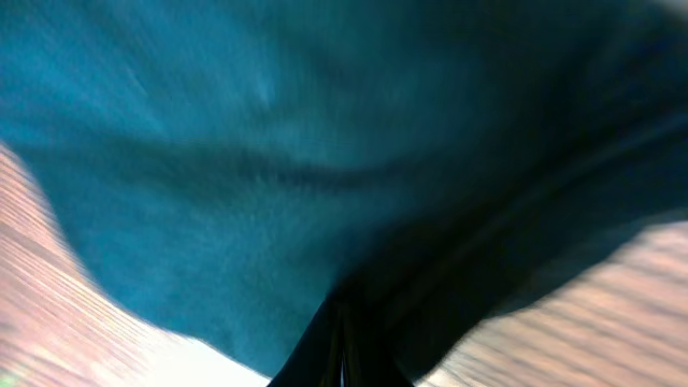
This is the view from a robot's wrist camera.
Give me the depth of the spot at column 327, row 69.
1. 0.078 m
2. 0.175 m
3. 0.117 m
3
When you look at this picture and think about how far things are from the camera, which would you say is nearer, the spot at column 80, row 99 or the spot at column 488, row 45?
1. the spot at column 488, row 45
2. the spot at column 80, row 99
1
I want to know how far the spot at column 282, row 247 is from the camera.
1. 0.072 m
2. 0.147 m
2
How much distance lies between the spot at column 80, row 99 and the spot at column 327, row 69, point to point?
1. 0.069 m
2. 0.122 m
2
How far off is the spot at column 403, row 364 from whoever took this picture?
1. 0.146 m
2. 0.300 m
1
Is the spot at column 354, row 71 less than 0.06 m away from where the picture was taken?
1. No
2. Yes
1
